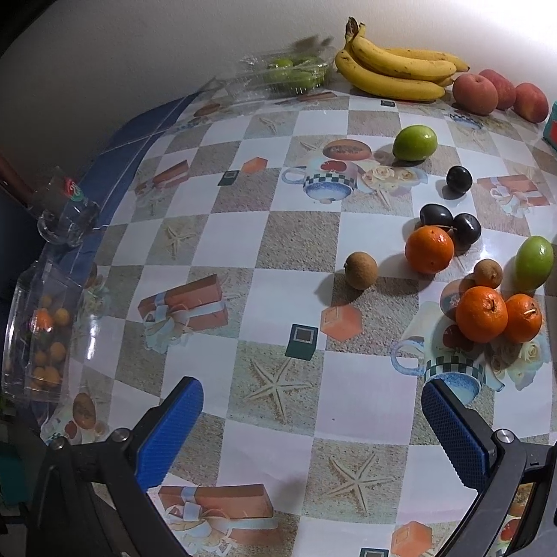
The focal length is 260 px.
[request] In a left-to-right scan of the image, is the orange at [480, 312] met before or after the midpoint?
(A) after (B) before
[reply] (A) after
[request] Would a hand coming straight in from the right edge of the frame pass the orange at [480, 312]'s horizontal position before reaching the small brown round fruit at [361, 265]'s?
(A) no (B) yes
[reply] (B) yes
